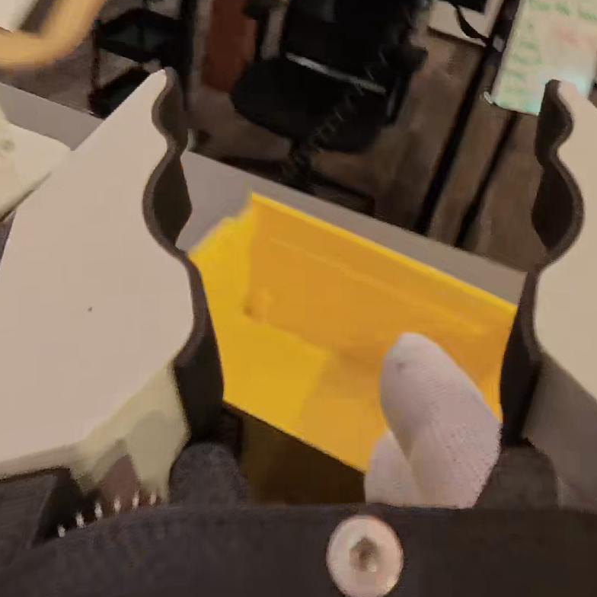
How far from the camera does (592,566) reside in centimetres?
5.4

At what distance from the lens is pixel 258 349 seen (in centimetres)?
48.9

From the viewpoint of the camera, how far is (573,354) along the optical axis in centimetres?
7.2

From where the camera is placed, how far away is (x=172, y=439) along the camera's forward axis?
0.079 metres

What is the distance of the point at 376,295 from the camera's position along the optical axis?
1.479 feet

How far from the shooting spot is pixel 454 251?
0.616 metres

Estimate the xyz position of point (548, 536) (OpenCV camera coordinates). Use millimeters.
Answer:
(21, 19, 56)

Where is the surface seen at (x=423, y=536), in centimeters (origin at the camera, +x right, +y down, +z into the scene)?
(1.1, 1.9, 5.7)

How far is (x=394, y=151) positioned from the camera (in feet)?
9.635

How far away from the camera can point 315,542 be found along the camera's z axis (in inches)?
2.28

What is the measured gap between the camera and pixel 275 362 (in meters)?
0.484
